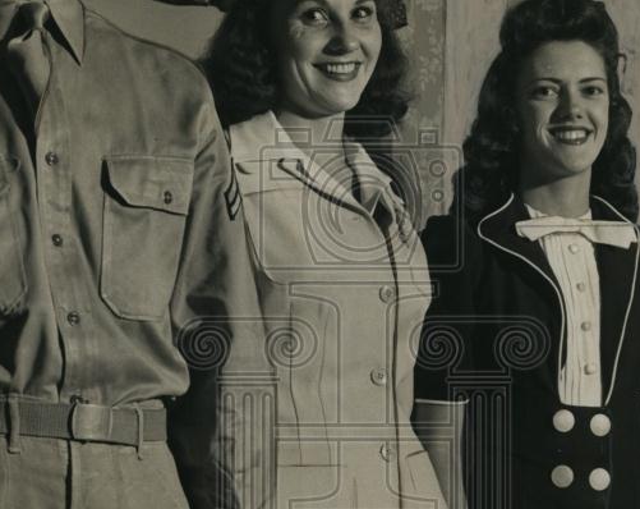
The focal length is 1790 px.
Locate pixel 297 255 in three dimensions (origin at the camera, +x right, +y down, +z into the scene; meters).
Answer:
(-0.04, 0.00, 2.96)

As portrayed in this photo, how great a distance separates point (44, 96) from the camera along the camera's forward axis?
285 centimetres

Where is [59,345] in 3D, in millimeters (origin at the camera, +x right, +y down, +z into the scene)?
(-402, 141, 2775)

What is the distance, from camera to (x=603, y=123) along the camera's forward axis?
3029 millimetres

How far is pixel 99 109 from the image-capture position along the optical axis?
288 cm

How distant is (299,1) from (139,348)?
2.07 feet

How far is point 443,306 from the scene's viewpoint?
9.84 feet

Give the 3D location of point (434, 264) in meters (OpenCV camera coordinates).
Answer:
(0.19, 0.02, 3.00)

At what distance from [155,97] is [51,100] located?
168mm

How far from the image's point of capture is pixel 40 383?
2765 mm

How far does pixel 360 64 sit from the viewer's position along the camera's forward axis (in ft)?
9.76

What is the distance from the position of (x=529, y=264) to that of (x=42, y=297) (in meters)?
0.82

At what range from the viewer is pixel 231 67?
9.68 feet

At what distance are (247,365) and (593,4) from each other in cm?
86

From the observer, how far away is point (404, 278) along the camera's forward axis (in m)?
2.99

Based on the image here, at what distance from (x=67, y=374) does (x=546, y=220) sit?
2.79 ft

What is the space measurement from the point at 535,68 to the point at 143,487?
3.14ft

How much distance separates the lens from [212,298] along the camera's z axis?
289 cm
